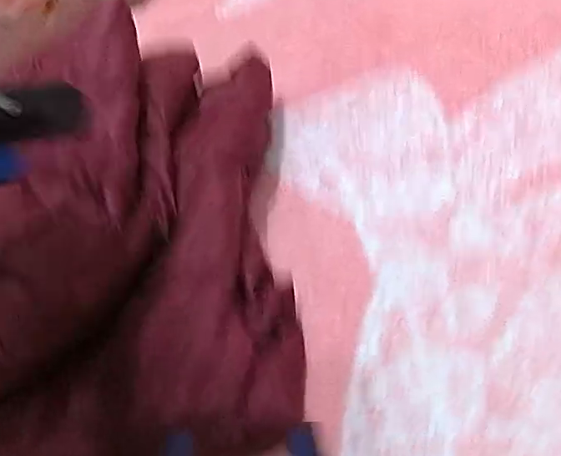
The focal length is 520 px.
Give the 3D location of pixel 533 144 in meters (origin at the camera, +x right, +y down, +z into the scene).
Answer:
(0.108, -0.039, 0.201)

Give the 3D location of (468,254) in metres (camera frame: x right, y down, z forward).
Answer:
(0.065, 0.007, 0.172)

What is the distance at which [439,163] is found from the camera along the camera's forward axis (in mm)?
216

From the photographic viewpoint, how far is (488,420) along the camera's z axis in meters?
0.125

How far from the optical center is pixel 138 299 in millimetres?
185

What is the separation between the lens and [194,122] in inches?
10.23

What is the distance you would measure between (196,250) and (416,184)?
0.094 meters

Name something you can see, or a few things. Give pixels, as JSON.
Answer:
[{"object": "garment", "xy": [67, 322]}]

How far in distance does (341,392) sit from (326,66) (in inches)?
9.63

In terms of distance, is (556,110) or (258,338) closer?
(258,338)

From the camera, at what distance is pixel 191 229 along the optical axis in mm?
201

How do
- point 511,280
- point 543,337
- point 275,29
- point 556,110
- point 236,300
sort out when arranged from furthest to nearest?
point 275,29
point 556,110
point 236,300
point 511,280
point 543,337

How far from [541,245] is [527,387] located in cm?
5.5

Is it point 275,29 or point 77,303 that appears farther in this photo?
point 275,29

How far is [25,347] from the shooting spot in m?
0.159

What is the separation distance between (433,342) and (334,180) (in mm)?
104

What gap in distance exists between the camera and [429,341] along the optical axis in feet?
0.500

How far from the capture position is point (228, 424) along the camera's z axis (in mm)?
145
